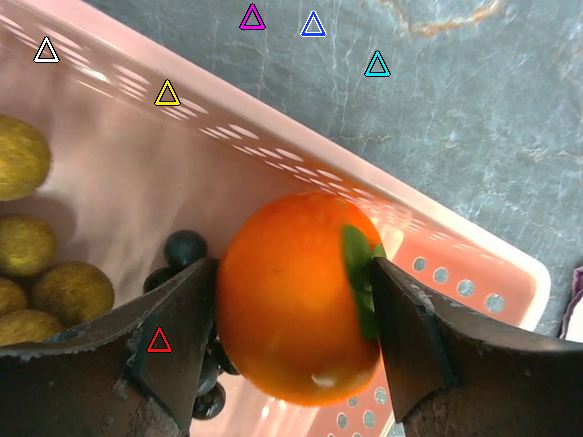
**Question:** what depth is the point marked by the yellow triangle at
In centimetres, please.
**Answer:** 9.2 cm

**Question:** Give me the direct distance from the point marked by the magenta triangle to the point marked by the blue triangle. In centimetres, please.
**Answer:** 3.0 cm

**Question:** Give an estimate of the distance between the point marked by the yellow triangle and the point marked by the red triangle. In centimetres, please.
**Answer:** 6.3 cm

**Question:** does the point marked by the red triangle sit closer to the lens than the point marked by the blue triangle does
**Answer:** yep

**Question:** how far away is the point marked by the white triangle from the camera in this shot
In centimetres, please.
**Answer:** 10.9 cm

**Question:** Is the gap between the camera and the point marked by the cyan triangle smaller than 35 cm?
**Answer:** yep

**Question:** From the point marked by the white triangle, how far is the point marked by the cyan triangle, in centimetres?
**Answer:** 14.3 cm

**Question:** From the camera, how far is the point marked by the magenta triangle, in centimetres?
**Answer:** 15.3 cm

